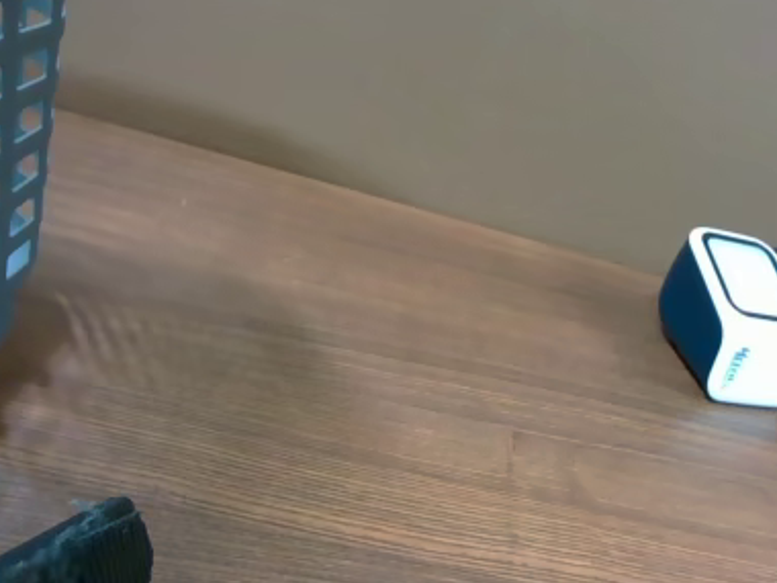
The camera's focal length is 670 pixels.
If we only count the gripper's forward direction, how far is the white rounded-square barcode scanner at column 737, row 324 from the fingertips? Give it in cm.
About 34.3 centimetres.
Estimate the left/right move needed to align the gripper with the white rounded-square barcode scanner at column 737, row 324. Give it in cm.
Right 17.9 centimetres.
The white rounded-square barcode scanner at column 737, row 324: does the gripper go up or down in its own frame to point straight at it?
Down.
